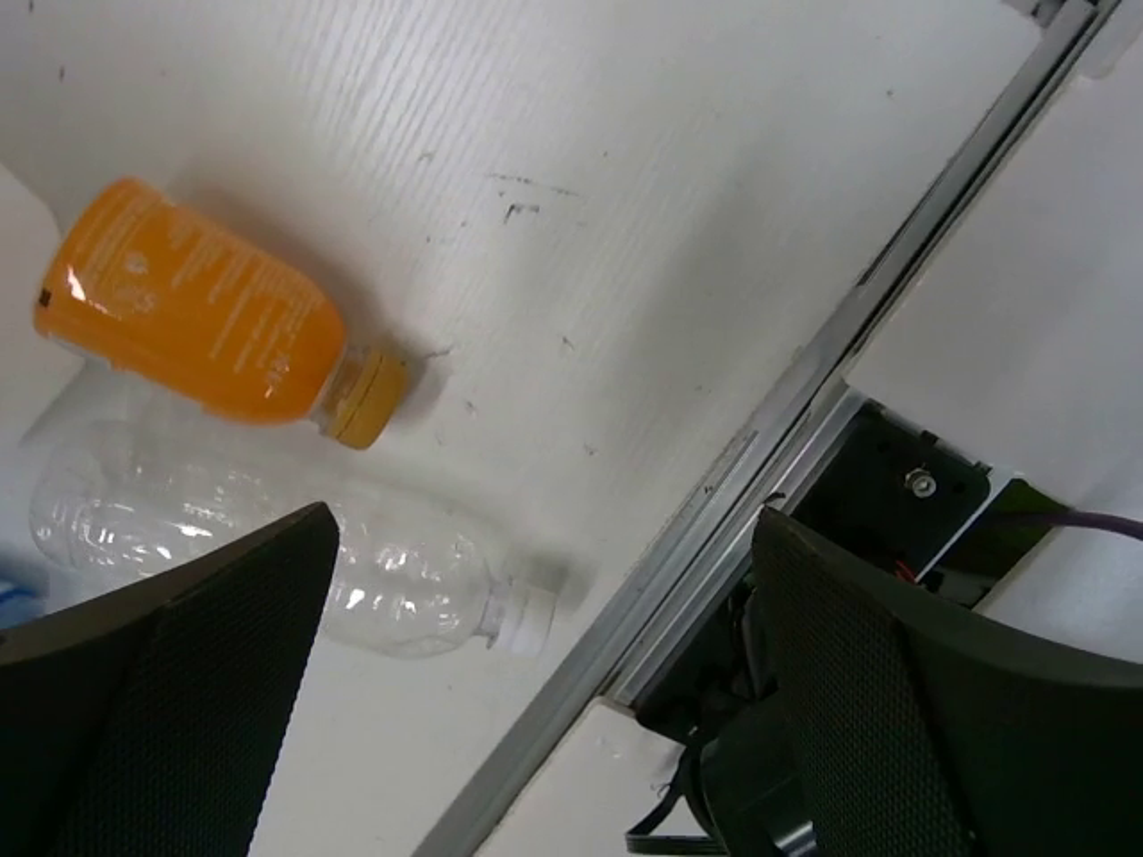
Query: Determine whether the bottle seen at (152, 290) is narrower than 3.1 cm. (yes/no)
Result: No
